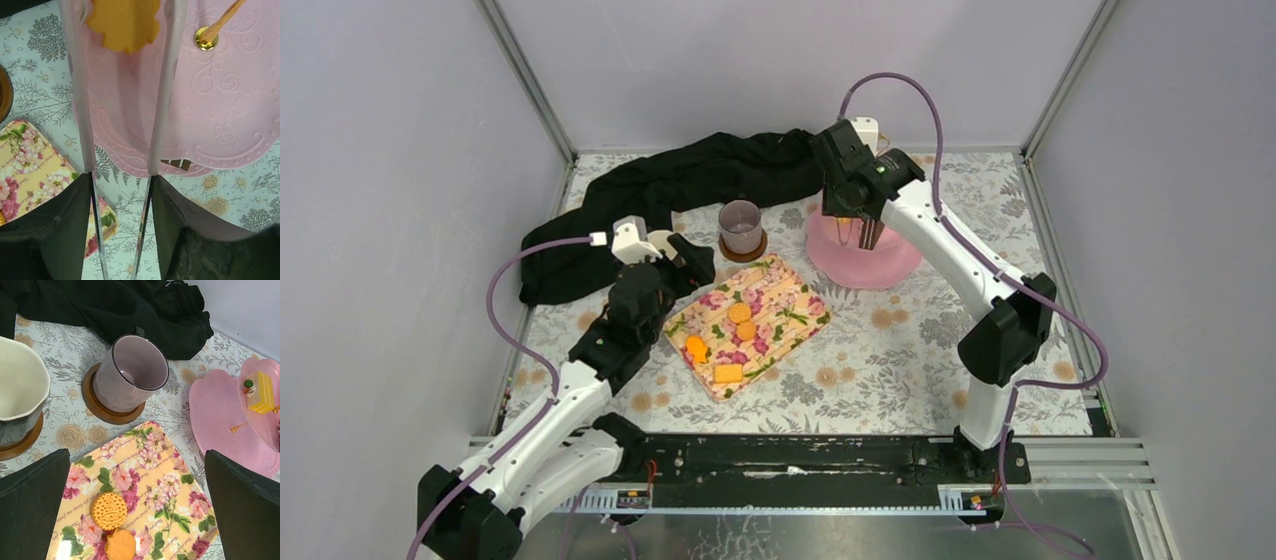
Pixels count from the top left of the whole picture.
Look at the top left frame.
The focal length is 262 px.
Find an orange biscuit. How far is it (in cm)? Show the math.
Pixel: (123, 24)
Opposite edges: (88, 27), (159, 27)
Span in the image = 159 - 88 = 71 px
True span: about 3.2 cm
Distance from the camera = focal length * true span / span in the image = 262 * 3.2 / 71 = 11.8 cm
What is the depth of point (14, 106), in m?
0.37
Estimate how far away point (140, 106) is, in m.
0.16
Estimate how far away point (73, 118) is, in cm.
36.9
